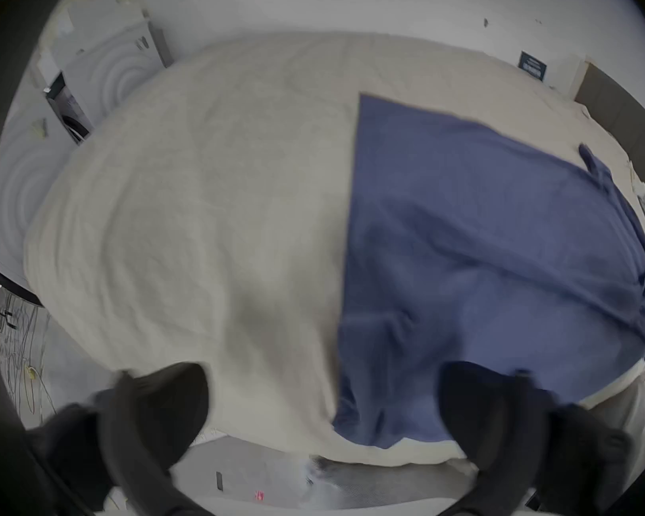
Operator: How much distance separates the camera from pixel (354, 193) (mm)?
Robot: Approximately 190 millimetres.
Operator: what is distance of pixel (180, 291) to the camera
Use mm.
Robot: Approximately 166 millimetres.
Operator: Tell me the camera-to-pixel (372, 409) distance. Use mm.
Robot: Approximately 126 millimetres.
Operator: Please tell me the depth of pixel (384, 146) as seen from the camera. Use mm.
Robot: Approximately 214 millimetres.
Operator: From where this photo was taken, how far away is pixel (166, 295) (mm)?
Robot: Approximately 165 millimetres.
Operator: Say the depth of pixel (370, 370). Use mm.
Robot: Approximately 134 millimetres.
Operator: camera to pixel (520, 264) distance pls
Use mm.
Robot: Approximately 153 millimetres.
